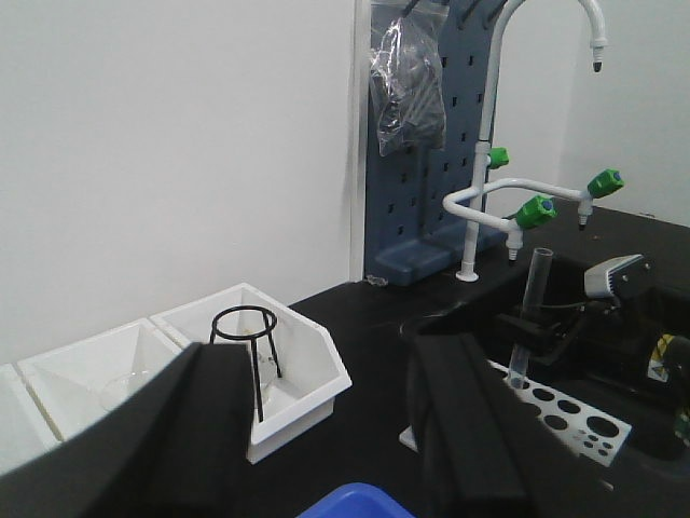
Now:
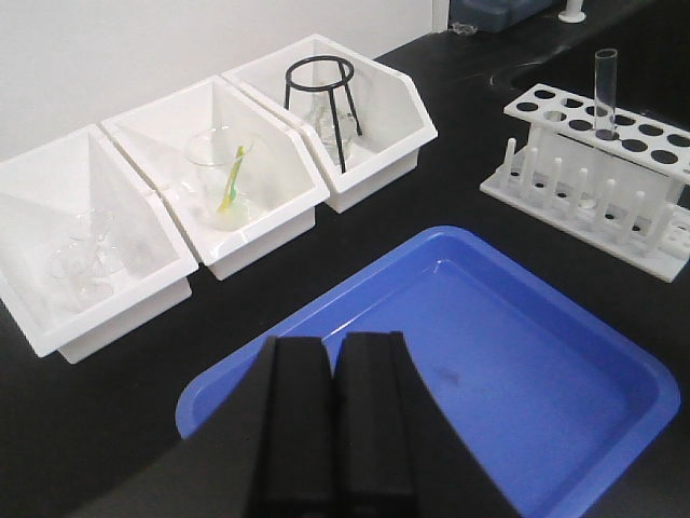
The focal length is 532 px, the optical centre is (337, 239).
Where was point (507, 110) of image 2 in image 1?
hidden
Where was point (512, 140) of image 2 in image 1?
hidden
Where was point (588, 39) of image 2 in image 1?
[481, 297]
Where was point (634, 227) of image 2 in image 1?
hidden
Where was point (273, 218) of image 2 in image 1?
hidden
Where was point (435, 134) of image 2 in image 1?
[349, 383]
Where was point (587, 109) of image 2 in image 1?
hidden
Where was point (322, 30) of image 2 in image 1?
[251, 278]
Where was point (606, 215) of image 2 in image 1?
hidden
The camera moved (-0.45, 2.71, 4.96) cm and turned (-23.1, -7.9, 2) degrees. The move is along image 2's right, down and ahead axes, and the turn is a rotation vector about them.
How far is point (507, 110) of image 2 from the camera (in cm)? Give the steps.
Same point in image 1: hidden, so can't triangulate
Estimated depth ≈ 58.7 cm
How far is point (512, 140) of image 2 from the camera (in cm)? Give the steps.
Same point in image 1: hidden, so can't triangulate
Estimated depth ≈ 58.4 cm
